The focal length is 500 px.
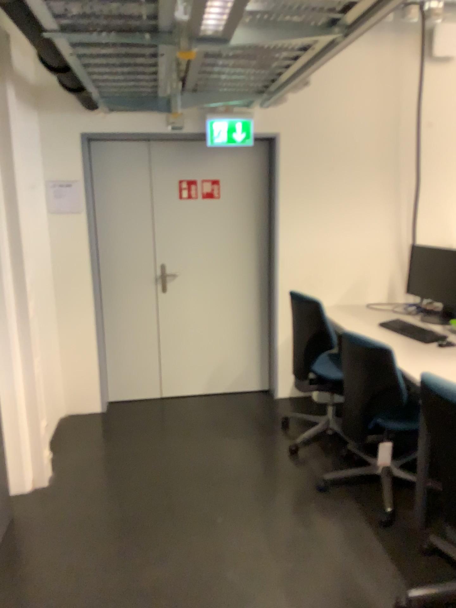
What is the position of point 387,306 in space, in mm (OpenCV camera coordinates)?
(1182, 67, 3664)

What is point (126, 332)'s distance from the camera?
3.88m

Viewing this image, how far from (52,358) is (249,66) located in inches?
95.0

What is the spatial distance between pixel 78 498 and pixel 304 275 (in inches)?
86.5

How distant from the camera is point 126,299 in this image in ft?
12.6

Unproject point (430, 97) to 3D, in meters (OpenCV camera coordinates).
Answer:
(1.48, -1.46, 3.62)

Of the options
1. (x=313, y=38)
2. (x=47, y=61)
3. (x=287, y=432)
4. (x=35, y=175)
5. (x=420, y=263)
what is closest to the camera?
(x=313, y=38)

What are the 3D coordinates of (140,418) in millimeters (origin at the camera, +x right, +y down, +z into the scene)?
(-636, 884, 3633)

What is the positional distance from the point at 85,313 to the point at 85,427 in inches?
31.9

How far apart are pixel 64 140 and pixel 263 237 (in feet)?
5.28

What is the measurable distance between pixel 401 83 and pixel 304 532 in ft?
10.1

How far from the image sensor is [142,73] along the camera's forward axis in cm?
218

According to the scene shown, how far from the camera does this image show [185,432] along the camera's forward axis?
133 inches

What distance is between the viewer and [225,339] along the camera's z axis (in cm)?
403

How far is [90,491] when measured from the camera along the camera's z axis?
8.91ft

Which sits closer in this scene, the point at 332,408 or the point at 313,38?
the point at 313,38

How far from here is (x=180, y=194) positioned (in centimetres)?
374

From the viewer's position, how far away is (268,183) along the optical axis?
3812 millimetres

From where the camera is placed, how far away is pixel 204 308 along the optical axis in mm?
3947

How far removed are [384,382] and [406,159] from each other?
2.01m

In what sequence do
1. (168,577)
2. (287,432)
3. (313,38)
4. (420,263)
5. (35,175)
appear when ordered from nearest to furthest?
(313,38) → (168,577) → (35,175) → (287,432) → (420,263)

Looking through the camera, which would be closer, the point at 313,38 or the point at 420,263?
the point at 313,38

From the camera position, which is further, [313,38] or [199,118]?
[199,118]
